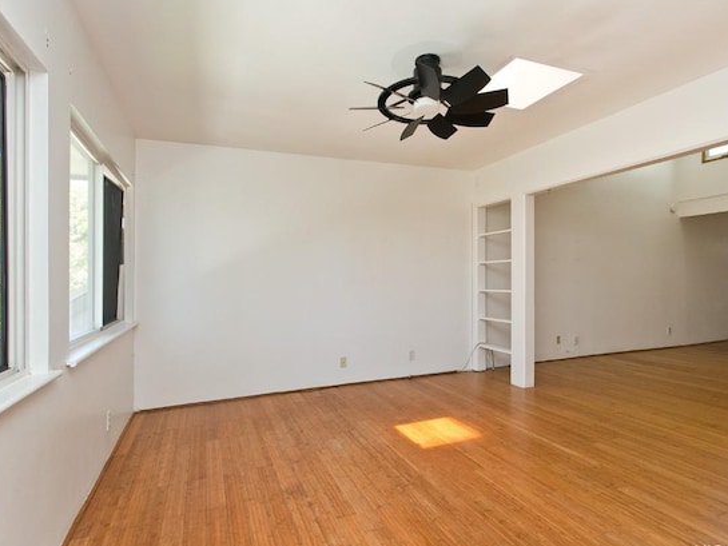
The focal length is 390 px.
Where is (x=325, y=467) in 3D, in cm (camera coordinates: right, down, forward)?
(-26, 132, 266)

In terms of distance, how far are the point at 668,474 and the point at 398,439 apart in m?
1.80

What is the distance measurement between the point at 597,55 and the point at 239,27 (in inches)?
87.2

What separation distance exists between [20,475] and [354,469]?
175 cm

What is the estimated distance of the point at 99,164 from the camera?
2919 millimetres

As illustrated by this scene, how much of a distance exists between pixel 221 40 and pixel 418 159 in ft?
9.19

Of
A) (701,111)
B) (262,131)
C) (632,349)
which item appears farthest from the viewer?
(632,349)

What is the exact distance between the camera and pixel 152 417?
147 inches

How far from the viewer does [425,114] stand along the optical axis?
2.61 meters

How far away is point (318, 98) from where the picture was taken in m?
3.08

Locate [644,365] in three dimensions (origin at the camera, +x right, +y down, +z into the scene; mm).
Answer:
(3968, 1303, 5391)

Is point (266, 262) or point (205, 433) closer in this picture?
point (205, 433)

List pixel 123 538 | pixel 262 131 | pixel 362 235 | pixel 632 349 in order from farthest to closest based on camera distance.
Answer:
pixel 632 349, pixel 362 235, pixel 262 131, pixel 123 538

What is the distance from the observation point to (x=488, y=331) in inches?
210

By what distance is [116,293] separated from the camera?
343 cm

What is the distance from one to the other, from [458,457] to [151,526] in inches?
75.4

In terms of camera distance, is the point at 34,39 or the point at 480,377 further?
the point at 480,377

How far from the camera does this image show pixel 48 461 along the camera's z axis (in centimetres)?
177

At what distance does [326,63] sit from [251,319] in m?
2.71

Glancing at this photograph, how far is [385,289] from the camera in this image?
4.86m

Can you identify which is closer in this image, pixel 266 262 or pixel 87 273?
pixel 87 273

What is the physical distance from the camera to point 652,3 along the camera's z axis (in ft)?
6.56

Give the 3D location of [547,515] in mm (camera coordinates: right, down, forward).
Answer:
(986, 1307, 2067)
